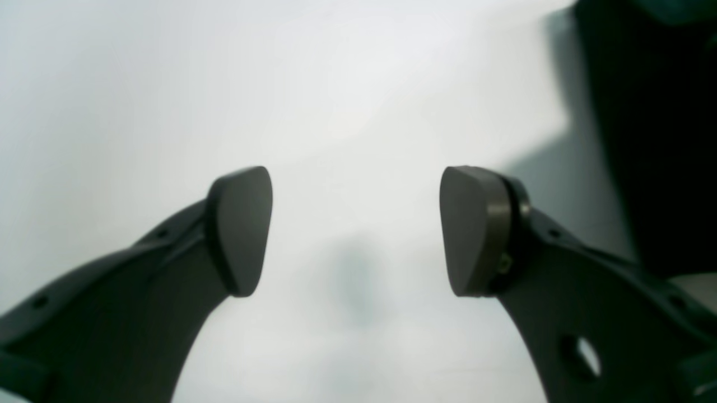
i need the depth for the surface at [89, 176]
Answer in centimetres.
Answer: 23.5 cm
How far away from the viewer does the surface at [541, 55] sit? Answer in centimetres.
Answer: 18.0 cm
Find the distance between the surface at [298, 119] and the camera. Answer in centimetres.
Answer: 20.5 cm
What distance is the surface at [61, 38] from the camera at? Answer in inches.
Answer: 10.7 in
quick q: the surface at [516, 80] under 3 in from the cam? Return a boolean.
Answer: false
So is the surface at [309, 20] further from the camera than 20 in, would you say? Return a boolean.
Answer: false
